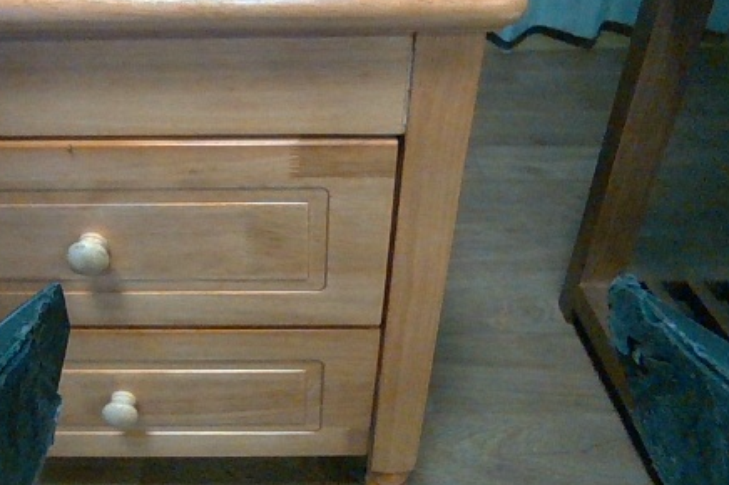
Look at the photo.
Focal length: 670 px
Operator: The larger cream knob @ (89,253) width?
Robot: 2.4 centimeters
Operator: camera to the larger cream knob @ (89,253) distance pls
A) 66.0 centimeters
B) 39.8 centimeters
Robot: B) 39.8 centimeters
